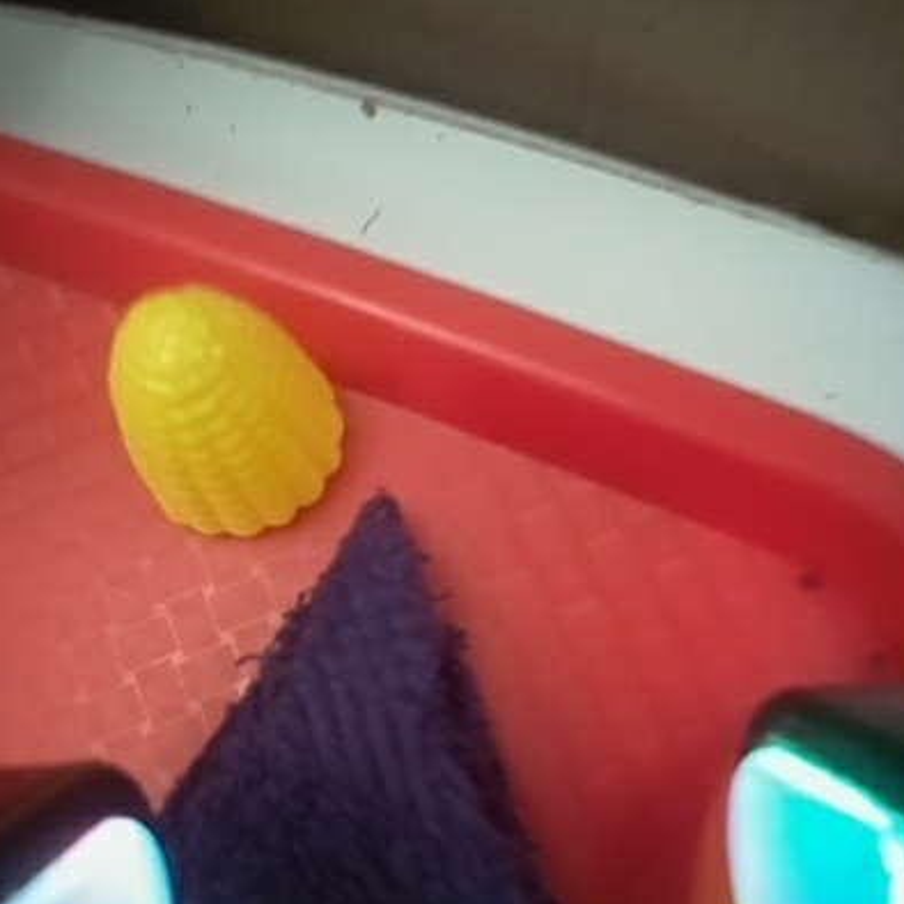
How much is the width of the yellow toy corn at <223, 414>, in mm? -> about 28mm
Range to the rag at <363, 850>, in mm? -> about 100mm
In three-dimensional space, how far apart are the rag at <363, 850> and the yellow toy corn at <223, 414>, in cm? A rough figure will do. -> about 6cm
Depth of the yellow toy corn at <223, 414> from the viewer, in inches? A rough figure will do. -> about 4in
